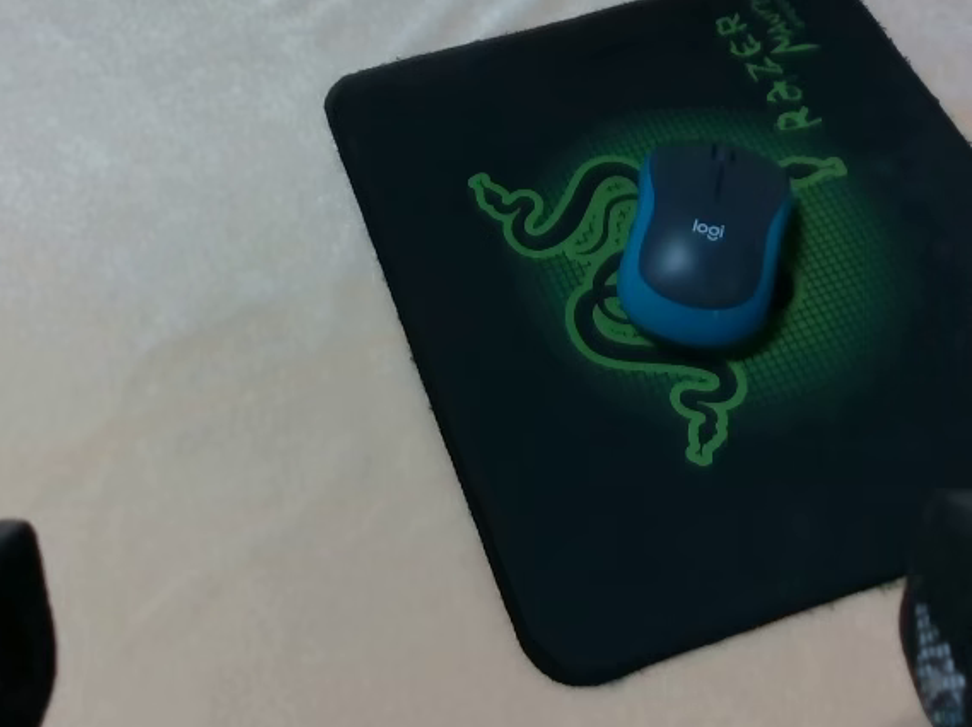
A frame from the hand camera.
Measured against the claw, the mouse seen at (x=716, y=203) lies right.
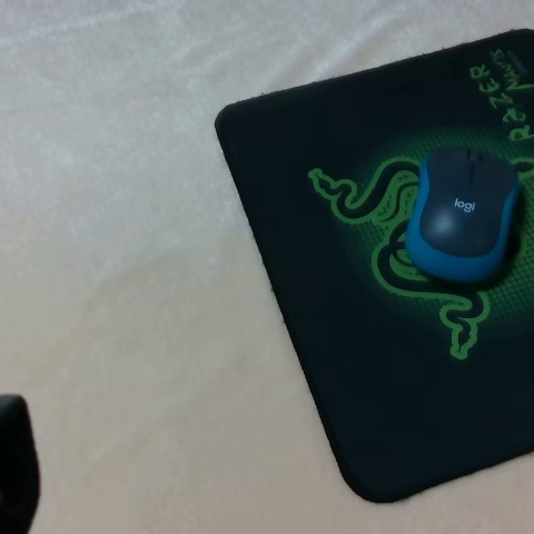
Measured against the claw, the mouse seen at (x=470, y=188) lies right.
